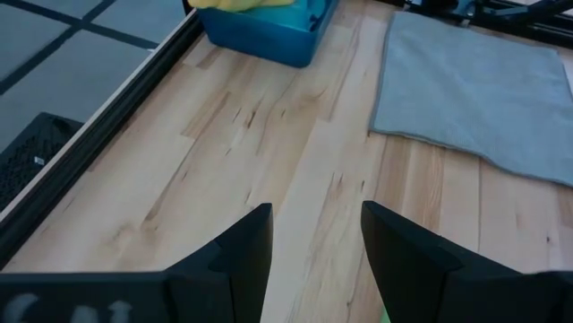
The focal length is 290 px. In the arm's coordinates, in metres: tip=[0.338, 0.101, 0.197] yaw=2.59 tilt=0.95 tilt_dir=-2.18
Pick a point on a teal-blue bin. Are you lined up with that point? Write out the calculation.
Teal-blue bin: at (279, 43)
Where the gripper would land if lowered vertically: (286, 304)
Error right in the image ≈ -0.013 m
Error up in the image ≈ 0.330 m
Image right, in the arm's axes = (cos(yaw), sin(yaw)) = (cos(2.59), sin(2.59)) = (-0.852, 0.524)
Image up, in the arm's axes = (-sin(yaw), cos(yaw)) = (-0.524, -0.852)
Move = error right * image right + error up * image up = -0.013 * (-0.852, 0.524) + 0.330 * (-0.524, -0.852) = (-0.162, -0.288) m
New position = tip + move = (0.338, 0.101) + (-0.162, -0.288) = (0.176, -0.187) m
Length of the move = sqrt((-0.162)^2 + (-0.288)^2) = 0.330 m
Lined up (within 0.02 m)? 0.330 >= 0.02, so no
